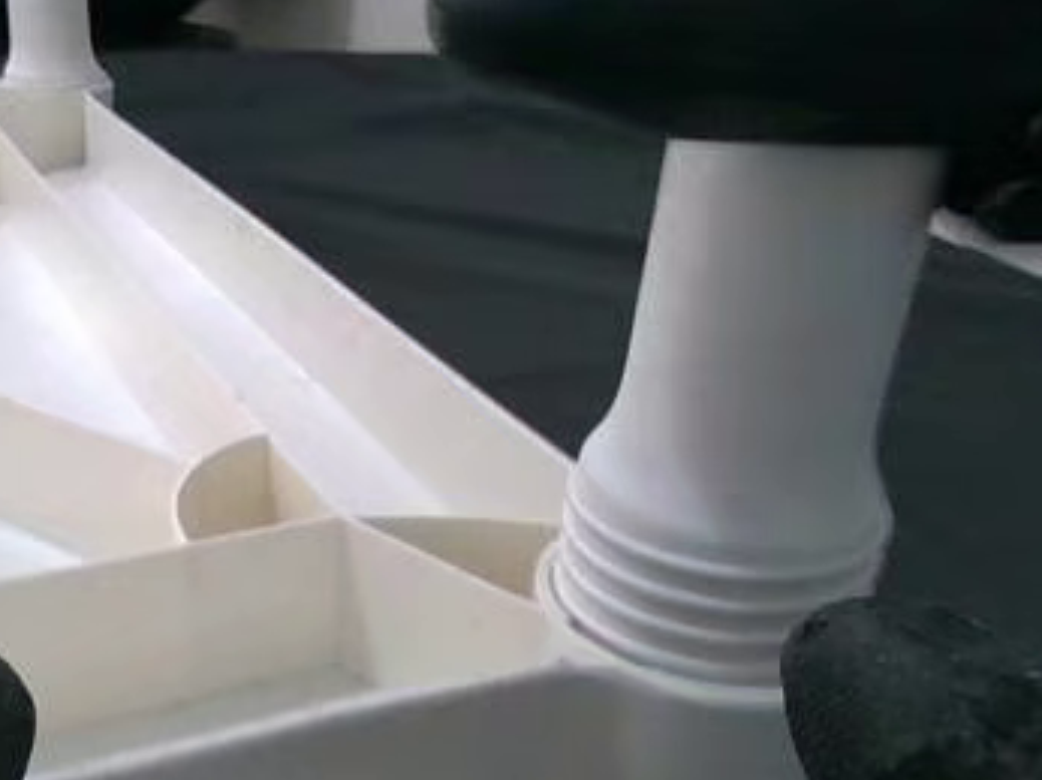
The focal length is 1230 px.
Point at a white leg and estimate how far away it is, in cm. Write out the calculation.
Pixel: (727, 513)
Edges: (587, 440), (891, 529)
Size in pixels = sqrt((891 - 587)^2 + (529 - 440)^2) = 317 px
True size: about 4.8 cm
Distance from the camera = focal length * true size / size in pixels = 1230 * 4.8 / 317 = 18.6 cm
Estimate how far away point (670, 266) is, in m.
0.174
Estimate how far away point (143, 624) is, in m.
0.221
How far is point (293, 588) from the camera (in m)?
0.228
